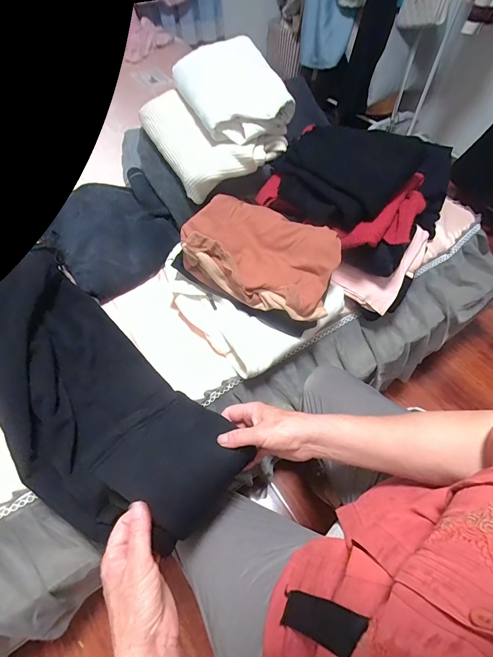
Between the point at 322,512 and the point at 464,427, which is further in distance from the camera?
the point at 322,512

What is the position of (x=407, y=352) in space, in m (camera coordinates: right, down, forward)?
(0.390, 0.057, 0.818)

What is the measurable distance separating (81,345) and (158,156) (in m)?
0.48

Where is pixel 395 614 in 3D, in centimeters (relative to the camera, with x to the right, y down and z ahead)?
(9.5, 18.3, 21.6)

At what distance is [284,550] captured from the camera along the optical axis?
1.438 feet

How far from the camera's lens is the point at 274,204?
0.73 metres

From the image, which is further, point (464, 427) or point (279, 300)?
point (279, 300)

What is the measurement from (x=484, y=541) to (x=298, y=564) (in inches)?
9.67

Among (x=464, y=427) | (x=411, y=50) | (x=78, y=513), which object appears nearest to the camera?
(x=464, y=427)

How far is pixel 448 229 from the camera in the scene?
0.88 m

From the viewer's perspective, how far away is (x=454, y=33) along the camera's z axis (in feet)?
4.79

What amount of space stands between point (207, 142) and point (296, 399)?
22.19 inches

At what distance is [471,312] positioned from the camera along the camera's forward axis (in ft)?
3.04

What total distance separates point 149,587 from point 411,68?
2250mm

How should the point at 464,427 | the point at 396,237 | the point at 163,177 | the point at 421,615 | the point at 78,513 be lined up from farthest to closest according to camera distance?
1. the point at 163,177
2. the point at 396,237
3. the point at 78,513
4. the point at 464,427
5. the point at 421,615

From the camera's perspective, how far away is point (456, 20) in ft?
4.67

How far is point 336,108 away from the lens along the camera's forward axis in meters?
1.96

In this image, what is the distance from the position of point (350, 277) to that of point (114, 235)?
1.715 feet

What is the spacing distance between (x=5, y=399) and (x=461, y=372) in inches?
50.25

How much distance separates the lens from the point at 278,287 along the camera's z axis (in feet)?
1.97

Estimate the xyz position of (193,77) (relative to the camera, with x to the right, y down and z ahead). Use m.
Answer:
(-0.113, -0.534, 0.721)

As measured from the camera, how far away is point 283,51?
2.08 m

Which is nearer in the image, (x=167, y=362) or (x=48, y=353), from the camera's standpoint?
(x=48, y=353)
